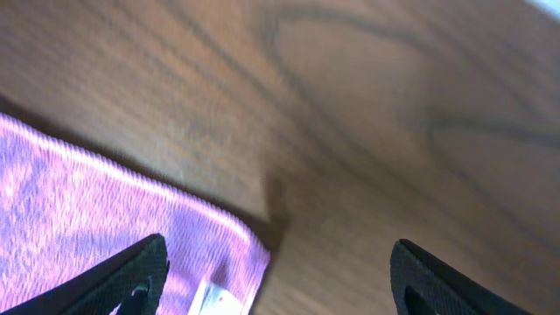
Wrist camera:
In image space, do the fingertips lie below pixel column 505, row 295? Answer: No.
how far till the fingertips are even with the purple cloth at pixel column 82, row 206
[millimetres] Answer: The purple cloth at pixel column 82, row 206 is 52 millimetres ahead.
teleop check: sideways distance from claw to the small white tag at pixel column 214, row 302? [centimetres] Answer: Something like 3.4 centimetres to the left.
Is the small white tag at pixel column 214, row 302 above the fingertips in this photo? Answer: No.
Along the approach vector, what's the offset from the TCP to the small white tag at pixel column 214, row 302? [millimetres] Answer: 33 millimetres from the fingertips.
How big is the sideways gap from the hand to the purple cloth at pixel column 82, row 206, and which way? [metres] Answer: Estimate: 0.104 metres to the left.
